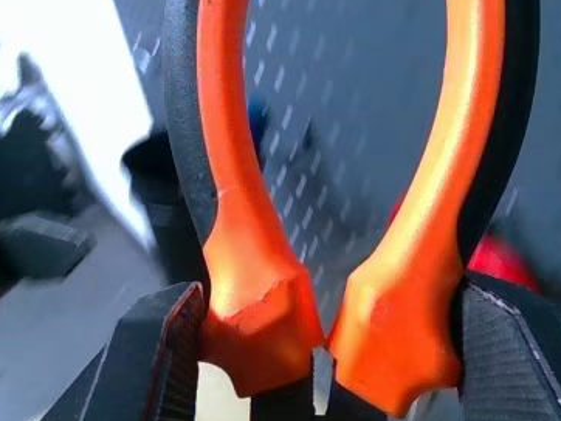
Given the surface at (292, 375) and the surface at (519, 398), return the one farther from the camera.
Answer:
the surface at (292, 375)
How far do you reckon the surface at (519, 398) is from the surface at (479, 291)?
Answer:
about 1.8 cm
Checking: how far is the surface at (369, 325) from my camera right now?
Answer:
about 8.8 cm
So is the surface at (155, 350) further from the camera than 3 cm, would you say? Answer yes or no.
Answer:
yes
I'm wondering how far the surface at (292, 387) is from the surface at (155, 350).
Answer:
about 3.1 cm
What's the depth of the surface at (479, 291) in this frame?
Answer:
about 8.7 cm
